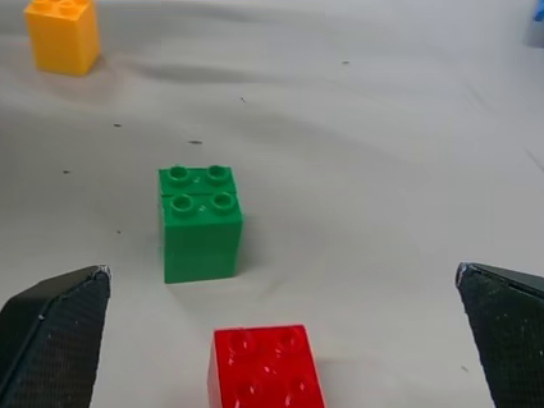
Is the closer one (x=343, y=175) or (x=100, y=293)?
(x=100, y=293)

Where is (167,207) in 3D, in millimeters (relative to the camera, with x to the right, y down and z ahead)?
(-39, 1, 185)

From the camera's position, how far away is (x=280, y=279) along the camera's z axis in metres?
0.210

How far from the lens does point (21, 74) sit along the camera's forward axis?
27.6 centimetres

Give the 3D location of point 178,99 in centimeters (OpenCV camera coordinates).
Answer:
(-5.2, -5.9, 28.3)

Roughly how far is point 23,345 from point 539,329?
0.075 metres

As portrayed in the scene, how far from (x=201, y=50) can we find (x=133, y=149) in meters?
0.102

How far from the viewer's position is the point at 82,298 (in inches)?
3.27

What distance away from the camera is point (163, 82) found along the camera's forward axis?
291 mm

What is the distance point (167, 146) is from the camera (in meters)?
0.254

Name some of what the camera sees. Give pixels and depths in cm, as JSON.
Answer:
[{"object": "yellow-orange cube", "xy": [63, 28], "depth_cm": 26.5}]

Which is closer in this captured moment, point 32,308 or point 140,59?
point 32,308

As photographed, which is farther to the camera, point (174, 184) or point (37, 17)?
point (37, 17)

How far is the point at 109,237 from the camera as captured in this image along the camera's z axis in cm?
21.0

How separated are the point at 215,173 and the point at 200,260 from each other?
1.38 inches

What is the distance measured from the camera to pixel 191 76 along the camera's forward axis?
29.9 cm

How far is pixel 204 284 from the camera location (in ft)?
0.664

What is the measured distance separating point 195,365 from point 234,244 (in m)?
0.047
